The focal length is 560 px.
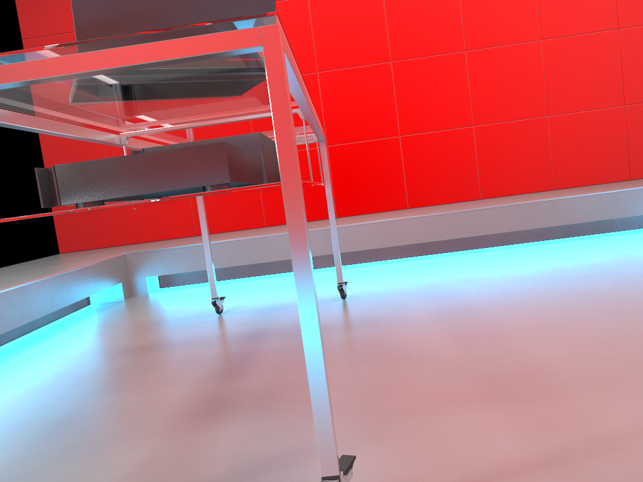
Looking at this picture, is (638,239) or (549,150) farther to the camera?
(549,150)

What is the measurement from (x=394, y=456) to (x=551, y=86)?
3.42 meters

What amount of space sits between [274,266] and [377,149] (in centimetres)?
114

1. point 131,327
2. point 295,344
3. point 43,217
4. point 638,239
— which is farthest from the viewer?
point 638,239

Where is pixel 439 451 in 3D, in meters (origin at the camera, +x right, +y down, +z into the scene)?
(0.20, 0.35, 0.94)

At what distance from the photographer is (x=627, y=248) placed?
2.61 metres

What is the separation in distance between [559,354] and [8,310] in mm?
1858

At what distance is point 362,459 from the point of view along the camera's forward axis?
95 centimetres

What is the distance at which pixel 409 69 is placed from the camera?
12.3 ft

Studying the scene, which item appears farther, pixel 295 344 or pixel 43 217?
pixel 295 344

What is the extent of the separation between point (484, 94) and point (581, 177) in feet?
2.85

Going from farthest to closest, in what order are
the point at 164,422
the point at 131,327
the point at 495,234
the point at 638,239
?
the point at 495,234 → the point at 638,239 → the point at 131,327 → the point at 164,422

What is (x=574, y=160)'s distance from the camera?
3.76 metres

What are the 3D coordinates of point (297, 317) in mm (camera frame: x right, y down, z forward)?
(-91, 286, 2088)

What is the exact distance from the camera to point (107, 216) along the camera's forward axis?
3.94 metres

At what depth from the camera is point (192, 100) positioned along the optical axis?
3.91ft

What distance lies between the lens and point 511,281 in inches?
87.5

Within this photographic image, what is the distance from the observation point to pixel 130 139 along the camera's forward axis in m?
1.56

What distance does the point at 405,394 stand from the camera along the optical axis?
1205 mm

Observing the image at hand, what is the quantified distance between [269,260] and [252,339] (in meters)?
1.28

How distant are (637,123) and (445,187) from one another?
4.37 ft

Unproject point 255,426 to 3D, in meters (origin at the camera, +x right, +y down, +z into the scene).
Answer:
(-0.14, 0.38, 1.14)

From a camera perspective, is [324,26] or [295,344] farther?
[324,26]
